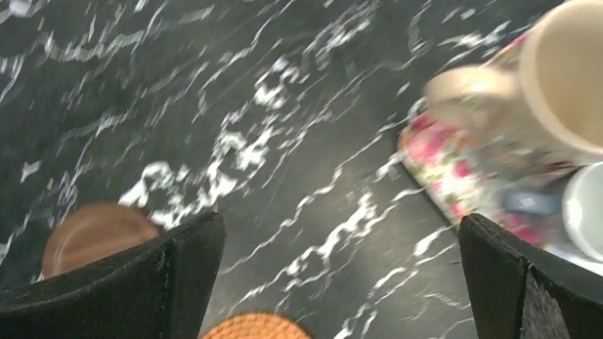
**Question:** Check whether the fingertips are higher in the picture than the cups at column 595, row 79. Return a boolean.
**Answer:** False.

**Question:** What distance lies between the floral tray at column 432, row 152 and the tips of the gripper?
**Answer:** Around 22.4 cm.

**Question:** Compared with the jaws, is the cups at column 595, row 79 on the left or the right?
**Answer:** Right.

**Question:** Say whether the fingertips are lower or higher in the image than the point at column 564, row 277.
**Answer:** Higher.

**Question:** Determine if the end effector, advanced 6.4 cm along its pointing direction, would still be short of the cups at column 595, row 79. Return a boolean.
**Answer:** True

